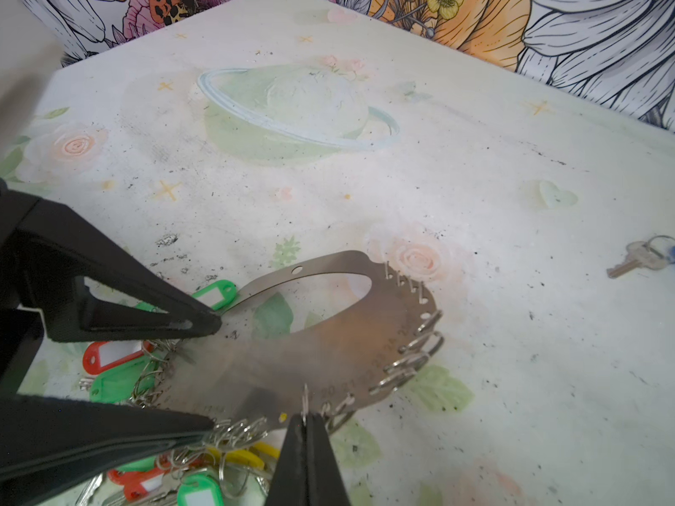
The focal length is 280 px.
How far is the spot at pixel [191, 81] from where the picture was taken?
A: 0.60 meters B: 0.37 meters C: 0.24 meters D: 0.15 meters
B

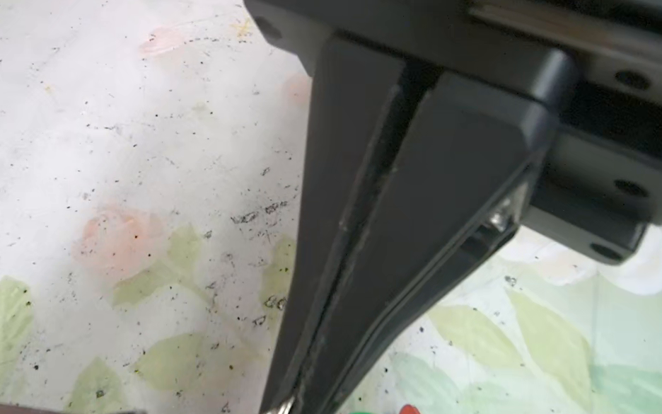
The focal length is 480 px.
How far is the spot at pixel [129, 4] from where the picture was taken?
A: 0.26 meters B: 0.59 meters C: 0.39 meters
C

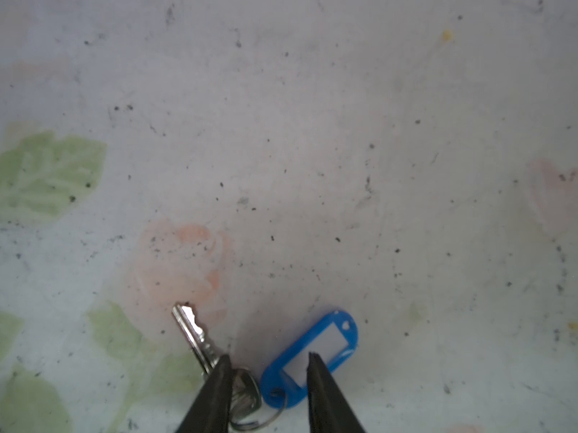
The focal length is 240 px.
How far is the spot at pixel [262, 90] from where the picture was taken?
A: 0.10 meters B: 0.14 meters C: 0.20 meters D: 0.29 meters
A

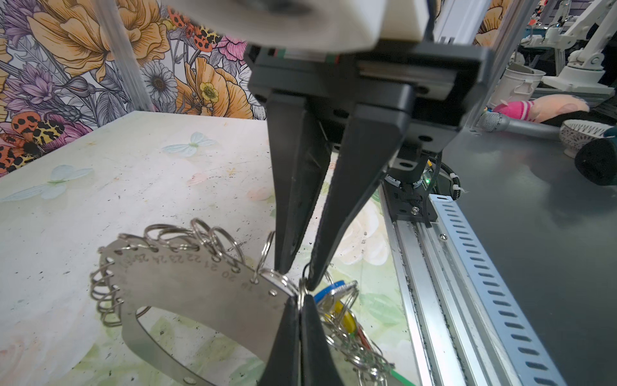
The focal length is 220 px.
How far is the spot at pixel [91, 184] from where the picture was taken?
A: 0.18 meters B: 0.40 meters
B

